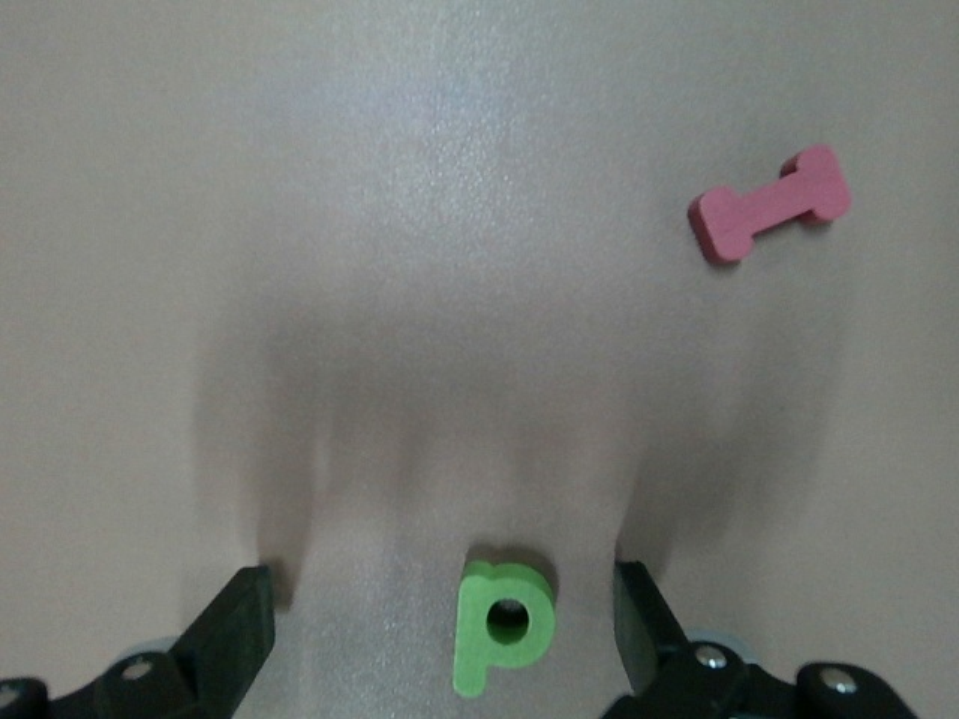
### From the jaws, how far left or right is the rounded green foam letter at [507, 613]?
Estimate: 1.7 cm to the right.

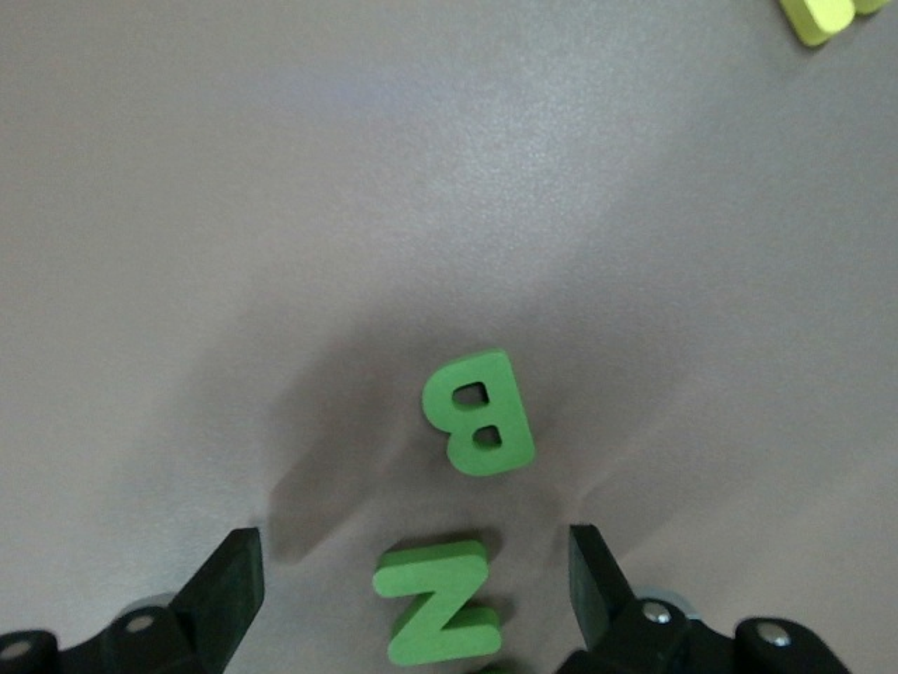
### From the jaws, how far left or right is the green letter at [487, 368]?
Estimate: 2.0 cm to the right.

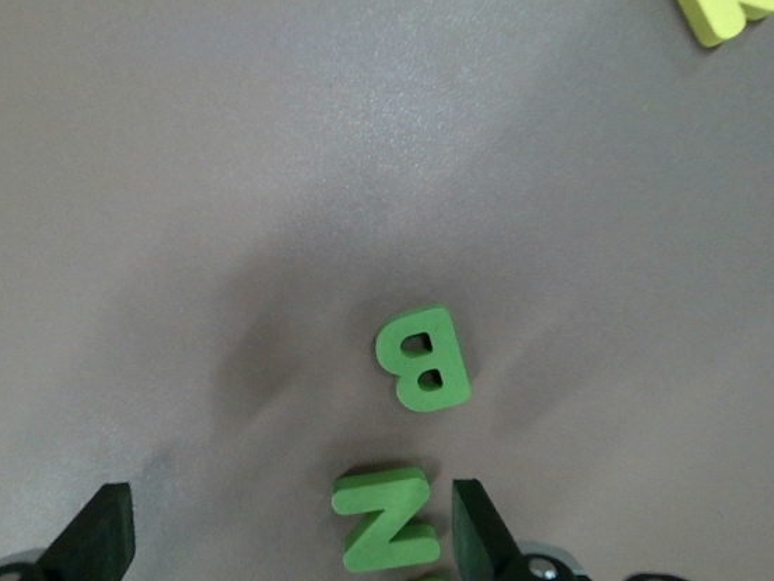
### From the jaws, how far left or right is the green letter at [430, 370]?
Estimate: 4.3 cm to the right.

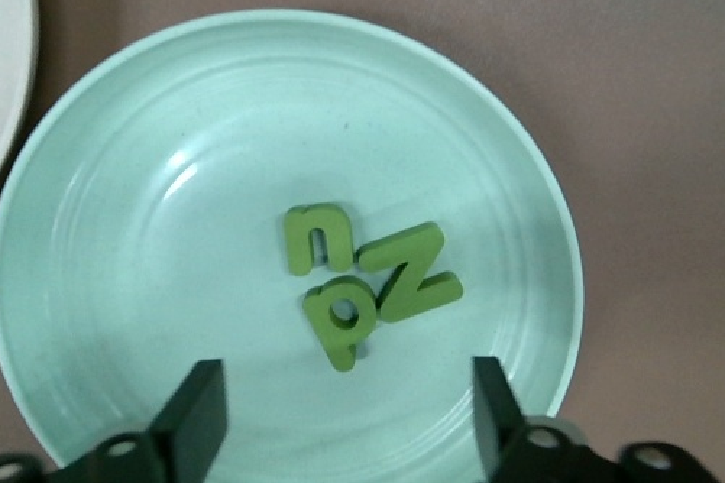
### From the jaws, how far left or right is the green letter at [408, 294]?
Estimate: 2.0 cm to the right.

